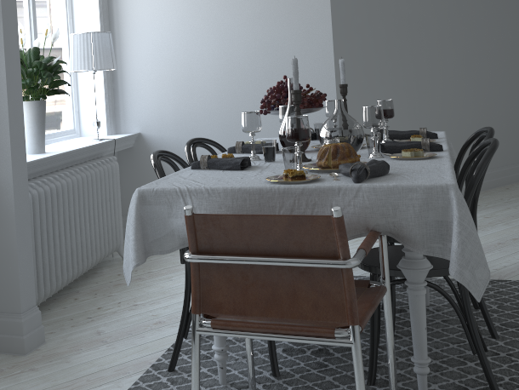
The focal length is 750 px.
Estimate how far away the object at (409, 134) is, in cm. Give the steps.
Opposite edges: (388, 134), (437, 134)
True span: about 25.0 cm
Span in the image = 437 - 388 = 49 px
Depth = focal length * true span / span in the image = 750 * 25.0 / 49 = 382.7 cm
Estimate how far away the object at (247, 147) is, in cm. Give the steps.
Opposite edges: (226, 148), (278, 146)
True span: about 24.8 cm
Span in the image = sqrt((278 - 226)^2 + (148 - 146)^2) = 52 px
Depth = focal length * true span / span in the image = 750 * 24.8 / 52 = 357.7 cm
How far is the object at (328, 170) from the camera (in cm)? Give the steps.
Opposite edges: (303, 166), (358, 163)
True span: about 20.6 cm
Span in the image = sqrt((358 - 303)^2 + (166 - 163)^2) = 55 px
Depth = focal length * true span / span in the image = 750 * 20.6 / 55 = 280.9 cm
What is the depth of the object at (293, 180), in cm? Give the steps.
Opposite edges: (265, 179), (319, 177)
True span: about 18.5 cm
Span in the image = sqrt((319 - 265)^2 + (179 - 177)^2) = 54 px
Depth = focal length * true span / span in the image = 750 * 18.5 / 54 = 256.9 cm
